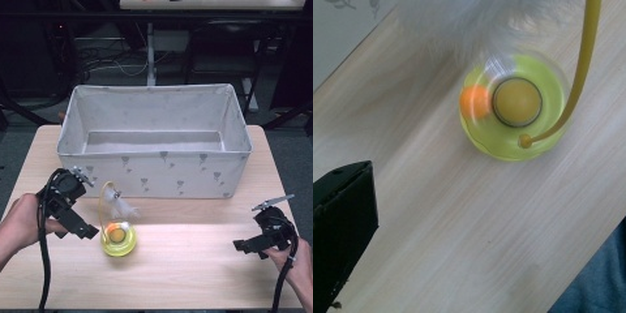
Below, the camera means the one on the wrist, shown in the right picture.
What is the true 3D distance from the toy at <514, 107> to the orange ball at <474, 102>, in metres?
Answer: 0.030 metres
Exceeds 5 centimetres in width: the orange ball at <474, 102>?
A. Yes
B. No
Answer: B
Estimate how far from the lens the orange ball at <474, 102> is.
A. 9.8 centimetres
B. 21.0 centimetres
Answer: B
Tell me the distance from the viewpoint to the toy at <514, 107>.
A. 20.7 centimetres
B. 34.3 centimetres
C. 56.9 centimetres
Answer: A
